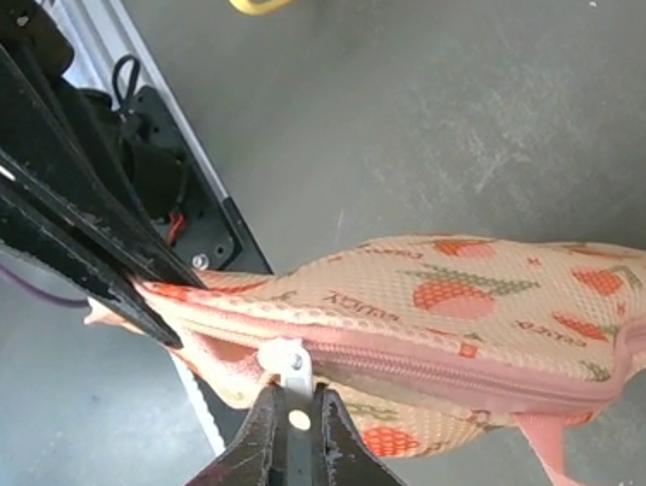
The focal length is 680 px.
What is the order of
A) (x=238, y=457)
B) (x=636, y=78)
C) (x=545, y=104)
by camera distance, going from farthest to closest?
1. (x=545, y=104)
2. (x=636, y=78)
3. (x=238, y=457)

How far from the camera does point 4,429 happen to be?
730mm

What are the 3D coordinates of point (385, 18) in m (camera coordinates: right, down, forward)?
(0.044, -0.160, 0.500)

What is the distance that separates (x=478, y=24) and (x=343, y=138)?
121mm

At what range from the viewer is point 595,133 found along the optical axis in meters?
0.40

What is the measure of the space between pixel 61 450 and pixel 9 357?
0.447 feet

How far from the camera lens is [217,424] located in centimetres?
54.4

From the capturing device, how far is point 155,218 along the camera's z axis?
1.921ft

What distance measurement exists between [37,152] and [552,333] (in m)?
0.14

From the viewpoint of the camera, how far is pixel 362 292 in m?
0.19

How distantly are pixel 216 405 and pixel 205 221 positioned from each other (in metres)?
0.15

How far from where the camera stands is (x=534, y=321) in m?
0.20

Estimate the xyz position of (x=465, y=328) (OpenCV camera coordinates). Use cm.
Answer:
(3.9, 2.3, 18.2)

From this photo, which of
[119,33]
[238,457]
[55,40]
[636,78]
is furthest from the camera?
[119,33]

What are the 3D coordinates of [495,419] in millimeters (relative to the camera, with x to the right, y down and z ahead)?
(46, 47, 177)

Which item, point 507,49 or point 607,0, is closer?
point 607,0

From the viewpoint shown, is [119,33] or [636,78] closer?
[636,78]

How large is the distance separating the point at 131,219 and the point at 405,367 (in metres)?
0.07

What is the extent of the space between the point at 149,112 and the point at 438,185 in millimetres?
299

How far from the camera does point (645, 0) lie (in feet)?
1.30

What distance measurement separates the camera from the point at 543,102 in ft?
1.39

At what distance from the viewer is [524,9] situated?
1.438 ft
